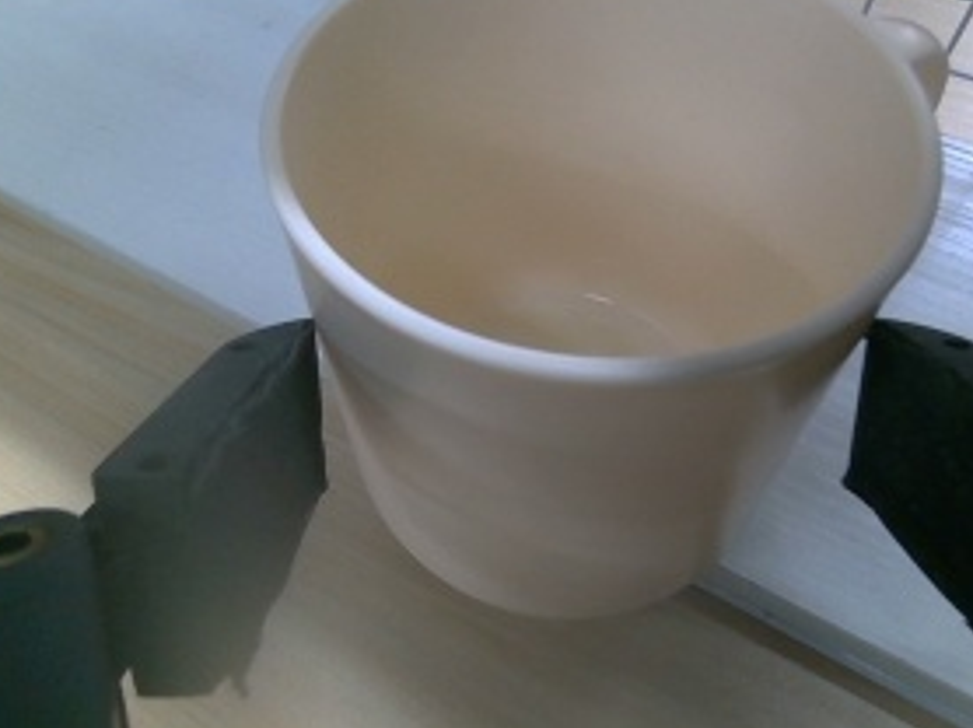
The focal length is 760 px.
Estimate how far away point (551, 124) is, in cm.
13.6
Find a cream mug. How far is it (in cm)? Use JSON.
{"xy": [600, 141], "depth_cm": 14.0}
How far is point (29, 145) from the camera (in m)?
0.222
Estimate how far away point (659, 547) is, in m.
0.102
